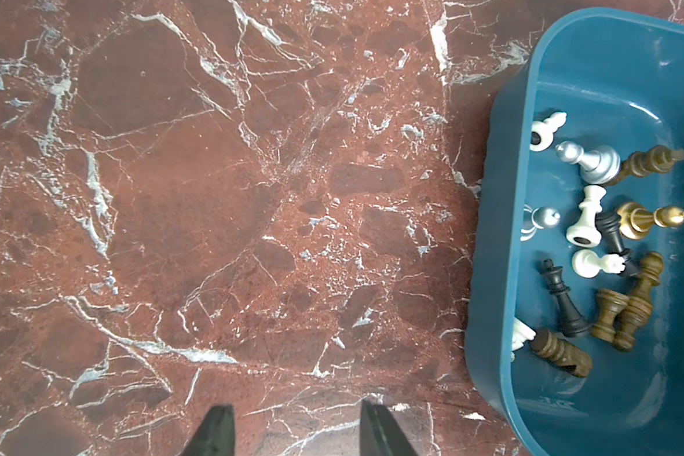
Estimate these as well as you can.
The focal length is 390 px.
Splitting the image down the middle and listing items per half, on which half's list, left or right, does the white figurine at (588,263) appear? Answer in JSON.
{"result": "right"}
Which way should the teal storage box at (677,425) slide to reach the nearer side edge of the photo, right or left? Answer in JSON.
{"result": "right"}
